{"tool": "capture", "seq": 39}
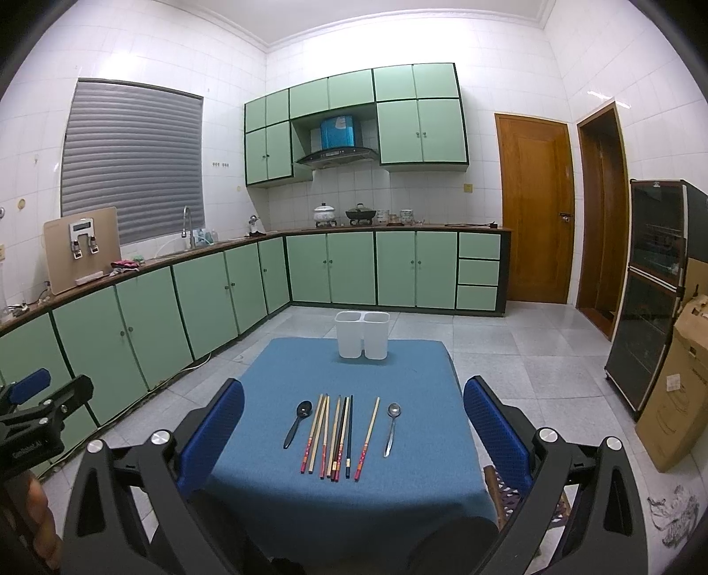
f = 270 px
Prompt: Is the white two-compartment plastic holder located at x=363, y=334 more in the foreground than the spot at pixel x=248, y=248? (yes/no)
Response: Yes

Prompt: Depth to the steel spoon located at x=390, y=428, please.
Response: 0.51 m

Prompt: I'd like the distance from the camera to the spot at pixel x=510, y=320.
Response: 2.15 m

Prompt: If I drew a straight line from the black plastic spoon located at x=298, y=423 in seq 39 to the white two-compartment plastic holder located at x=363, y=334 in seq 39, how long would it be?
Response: 0.32 m

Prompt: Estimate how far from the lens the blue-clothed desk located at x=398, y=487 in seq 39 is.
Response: 0.37 m

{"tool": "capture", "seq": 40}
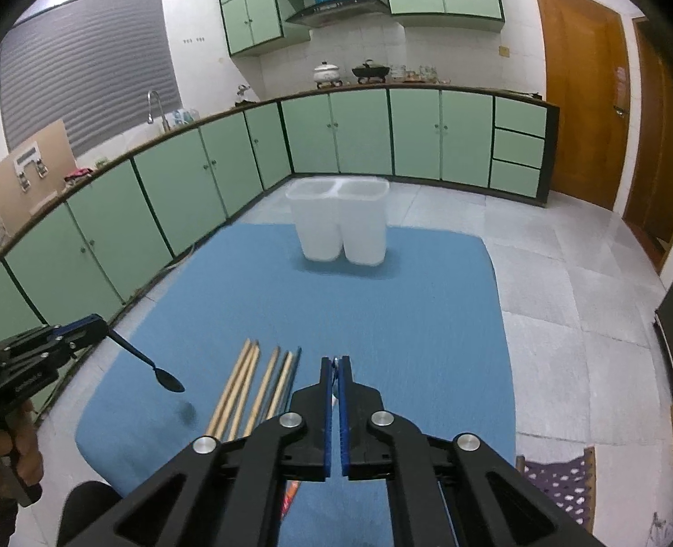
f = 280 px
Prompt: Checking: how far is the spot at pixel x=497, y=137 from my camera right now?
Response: 1.50 m

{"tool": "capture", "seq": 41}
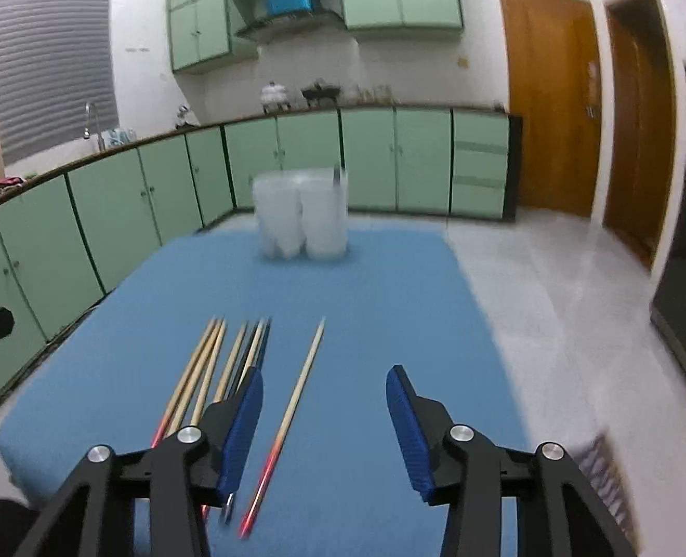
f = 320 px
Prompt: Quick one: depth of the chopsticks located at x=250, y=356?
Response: 0.31 m

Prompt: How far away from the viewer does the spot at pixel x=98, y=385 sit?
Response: 0.27 m

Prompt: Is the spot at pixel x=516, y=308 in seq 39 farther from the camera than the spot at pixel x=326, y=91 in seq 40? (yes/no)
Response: Yes

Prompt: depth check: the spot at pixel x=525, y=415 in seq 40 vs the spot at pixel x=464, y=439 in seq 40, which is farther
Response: The spot at pixel x=525, y=415 in seq 40

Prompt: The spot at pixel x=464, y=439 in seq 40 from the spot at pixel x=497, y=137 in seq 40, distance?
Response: 2.03 m

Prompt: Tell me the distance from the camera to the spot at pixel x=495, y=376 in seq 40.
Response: 0.26 m

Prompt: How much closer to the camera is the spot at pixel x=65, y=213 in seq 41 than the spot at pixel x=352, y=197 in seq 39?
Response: 1.81 m

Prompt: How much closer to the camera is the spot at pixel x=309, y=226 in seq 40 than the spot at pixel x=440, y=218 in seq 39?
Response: 2.22 m

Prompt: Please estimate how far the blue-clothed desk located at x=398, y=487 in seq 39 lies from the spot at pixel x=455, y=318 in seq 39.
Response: 2.12 m

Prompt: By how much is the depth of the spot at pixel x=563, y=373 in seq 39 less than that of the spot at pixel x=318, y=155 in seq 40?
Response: 0.91 m

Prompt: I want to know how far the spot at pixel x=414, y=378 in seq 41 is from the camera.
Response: 0.28 m

